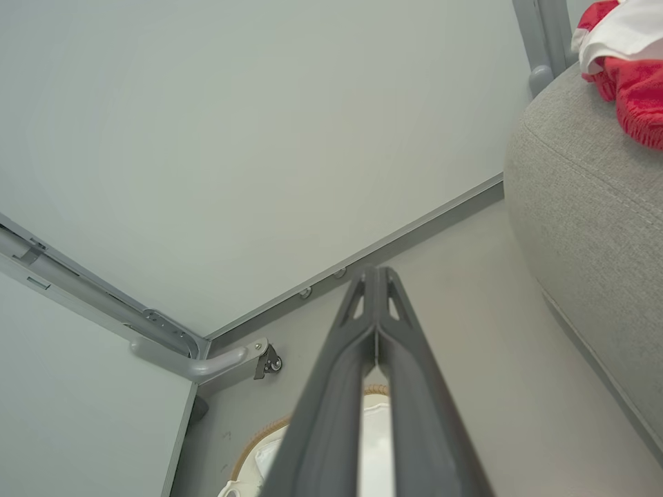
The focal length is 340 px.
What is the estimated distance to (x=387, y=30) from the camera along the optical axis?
1.660ft

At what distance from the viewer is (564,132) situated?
26.7 cm

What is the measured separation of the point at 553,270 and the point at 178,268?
72.3 cm

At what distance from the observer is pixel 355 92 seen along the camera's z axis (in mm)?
562

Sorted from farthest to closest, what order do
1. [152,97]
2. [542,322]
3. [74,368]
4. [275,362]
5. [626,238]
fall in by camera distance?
1. [275,362]
2. [74,368]
3. [152,97]
4. [542,322]
5. [626,238]

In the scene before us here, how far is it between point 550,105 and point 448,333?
40.6 cm

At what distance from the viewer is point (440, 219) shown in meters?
0.788

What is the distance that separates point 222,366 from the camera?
0.787 meters

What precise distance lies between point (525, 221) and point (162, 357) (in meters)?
0.754

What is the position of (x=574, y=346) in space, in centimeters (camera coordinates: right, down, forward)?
(34.5, 14.0, 44.5)

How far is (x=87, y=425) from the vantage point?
599 millimetres

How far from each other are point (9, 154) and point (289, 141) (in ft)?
1.554

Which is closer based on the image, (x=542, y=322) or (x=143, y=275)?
(x=542, y=322)

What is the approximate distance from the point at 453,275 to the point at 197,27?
599 mm

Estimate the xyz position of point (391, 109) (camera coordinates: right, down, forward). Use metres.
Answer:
(0.104, -0.241, 0.578)

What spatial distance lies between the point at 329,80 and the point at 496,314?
478mm

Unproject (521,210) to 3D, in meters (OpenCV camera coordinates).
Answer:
(0.200, -0.040, 0.338)

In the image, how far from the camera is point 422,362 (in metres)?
0.068

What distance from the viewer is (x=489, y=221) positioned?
69.0 centimetres

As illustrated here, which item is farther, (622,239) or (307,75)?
(307,75)

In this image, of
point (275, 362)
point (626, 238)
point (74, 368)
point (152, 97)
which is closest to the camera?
point (626, 238)

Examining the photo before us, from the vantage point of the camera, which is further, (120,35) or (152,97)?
(152,97)

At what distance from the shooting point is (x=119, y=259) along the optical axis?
29.77 inches
